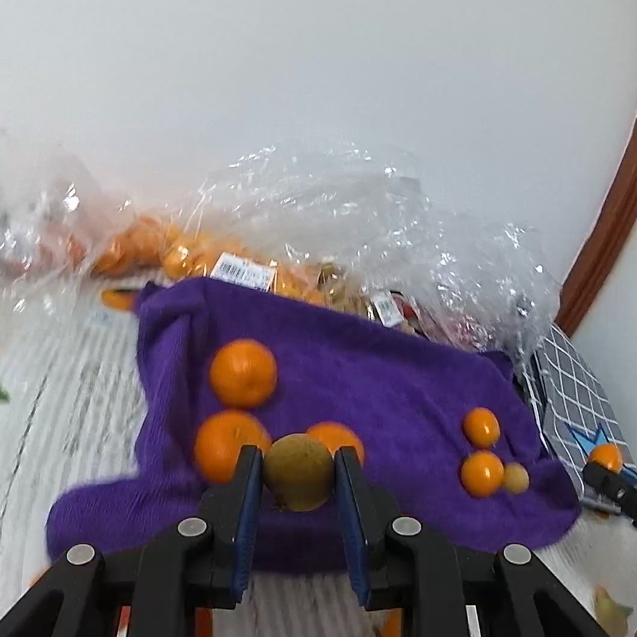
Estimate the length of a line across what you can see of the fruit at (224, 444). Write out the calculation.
Real size ≈ 4.0 cm
Edge pixels: (196, 465), (257, 420)
Apparent size = √((257 - 196)² + (465 - 420)²) = 76 px
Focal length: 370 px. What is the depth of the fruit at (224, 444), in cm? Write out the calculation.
Distance from the camera = focal length · real size / apparent size = 370 · 4.0 / 76 = 19.5 cm
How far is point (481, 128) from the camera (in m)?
0.393
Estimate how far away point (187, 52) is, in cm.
27.9
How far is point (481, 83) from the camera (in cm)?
34.8
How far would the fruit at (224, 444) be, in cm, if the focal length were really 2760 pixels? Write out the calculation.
Distance from the camera = focal length · real size / apparent size = 2760 · 4.0 / 76 = 145.3 cm
